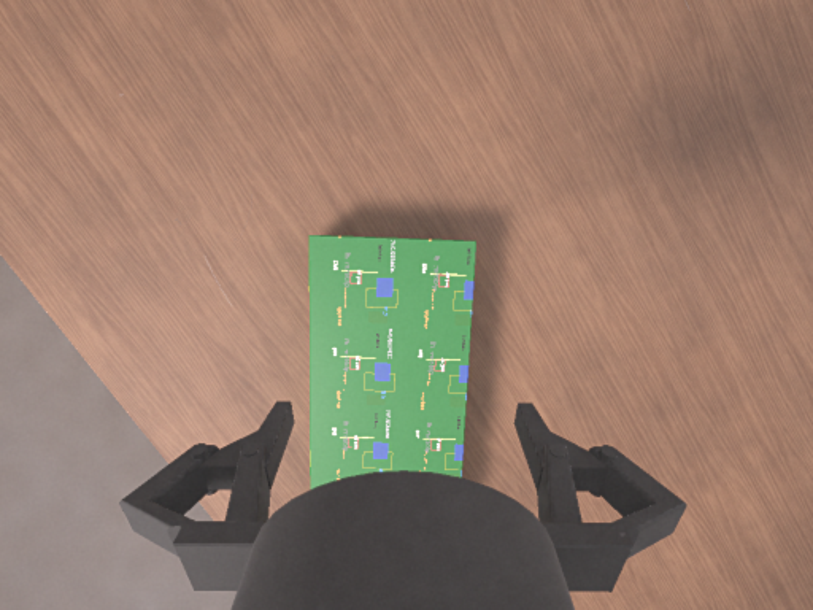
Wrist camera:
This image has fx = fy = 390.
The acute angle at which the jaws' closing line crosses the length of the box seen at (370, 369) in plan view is 88°.
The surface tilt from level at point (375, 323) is 0°.
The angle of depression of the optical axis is 81°.
